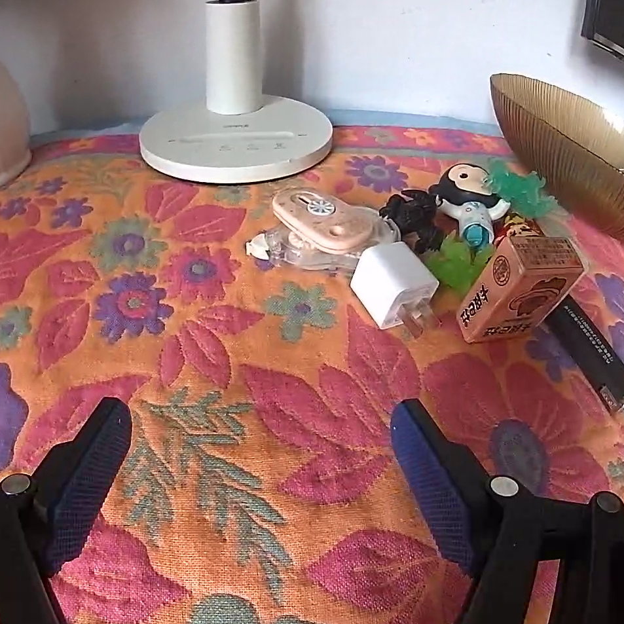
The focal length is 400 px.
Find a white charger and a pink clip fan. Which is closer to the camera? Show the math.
White charger: at (395, 286), depth ≈ 16.1 cm
Pink clip fan: at (323, 220), depth ≈ 19.1 cm
Depths: 16.1 < 19.1
Closer to the camera: white charger
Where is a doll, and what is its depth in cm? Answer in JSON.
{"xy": [467, 200], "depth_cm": 21.8}
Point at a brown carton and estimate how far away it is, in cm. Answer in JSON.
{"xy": [519, 288], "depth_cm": 13.4}
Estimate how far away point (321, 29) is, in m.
0.34
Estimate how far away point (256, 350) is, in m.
0.17
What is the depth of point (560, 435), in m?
0.13
